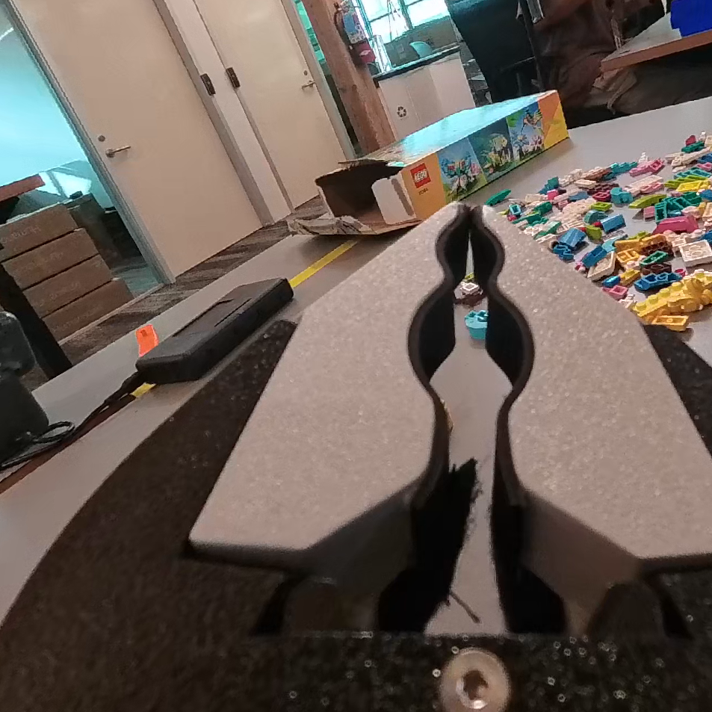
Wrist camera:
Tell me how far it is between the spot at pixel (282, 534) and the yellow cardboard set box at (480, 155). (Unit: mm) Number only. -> 625
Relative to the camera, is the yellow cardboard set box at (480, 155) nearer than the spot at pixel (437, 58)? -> Yes.
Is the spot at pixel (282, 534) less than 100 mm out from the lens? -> Yes.
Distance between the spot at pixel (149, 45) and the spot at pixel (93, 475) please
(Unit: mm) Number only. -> 4579
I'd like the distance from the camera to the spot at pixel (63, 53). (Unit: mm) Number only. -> 3850
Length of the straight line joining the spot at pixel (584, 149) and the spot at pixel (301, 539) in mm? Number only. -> 658
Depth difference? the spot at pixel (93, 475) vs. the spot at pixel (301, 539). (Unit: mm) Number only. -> 330
